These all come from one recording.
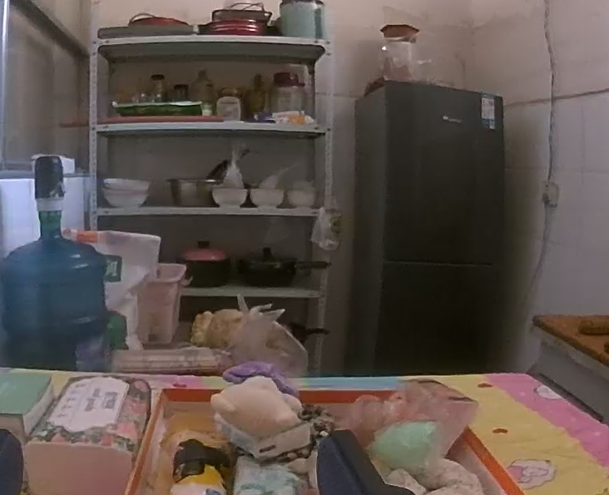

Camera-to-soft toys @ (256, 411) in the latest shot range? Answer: Approx. 0.36 m.
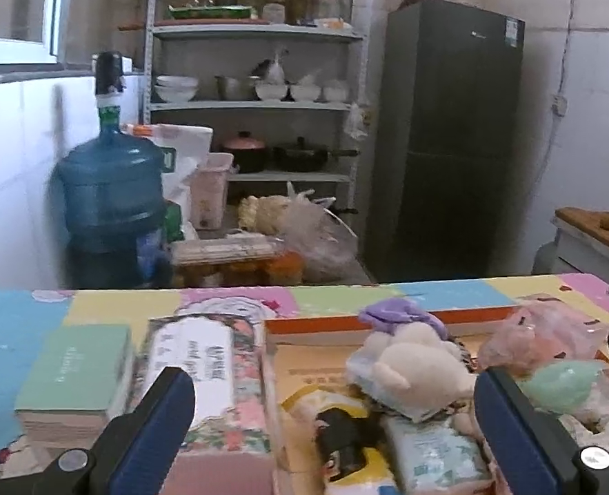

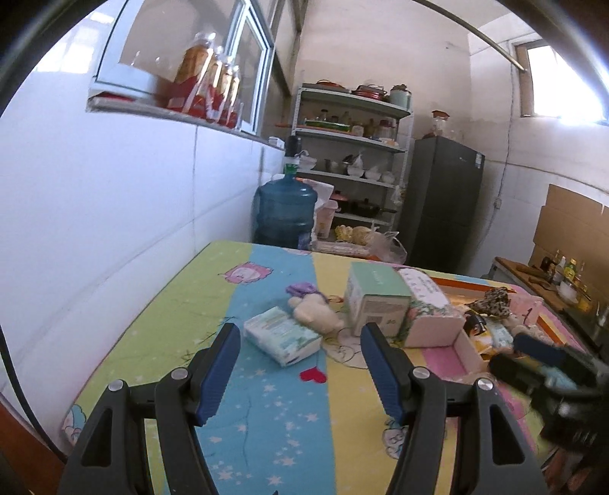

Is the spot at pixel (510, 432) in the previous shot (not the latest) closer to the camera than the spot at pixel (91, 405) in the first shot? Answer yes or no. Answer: Yes.
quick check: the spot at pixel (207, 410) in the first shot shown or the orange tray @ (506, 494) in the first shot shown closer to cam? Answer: The orange tray @ (506, 494) in the first shot shown.
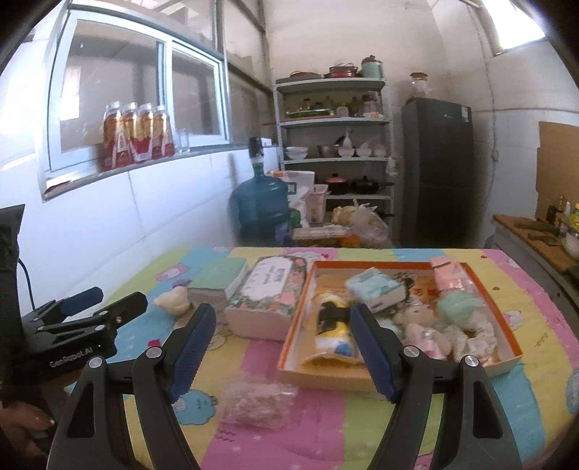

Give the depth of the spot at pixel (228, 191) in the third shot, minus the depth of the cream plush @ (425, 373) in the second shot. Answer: 0.38 m.
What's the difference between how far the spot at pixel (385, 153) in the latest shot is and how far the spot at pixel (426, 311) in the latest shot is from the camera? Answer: Approx. 1.46 m.
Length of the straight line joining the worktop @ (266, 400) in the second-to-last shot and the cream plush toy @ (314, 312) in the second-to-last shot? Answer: Approx. 0.11 m.
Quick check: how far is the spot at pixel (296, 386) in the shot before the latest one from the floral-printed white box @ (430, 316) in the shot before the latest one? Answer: Approx. 0.17 m.
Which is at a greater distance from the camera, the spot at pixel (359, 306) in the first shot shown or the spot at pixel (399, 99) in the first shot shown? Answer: The spot at pixel (359, 306) in the first shot shown.
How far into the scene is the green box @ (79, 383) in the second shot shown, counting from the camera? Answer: Approx. 0.22 m.
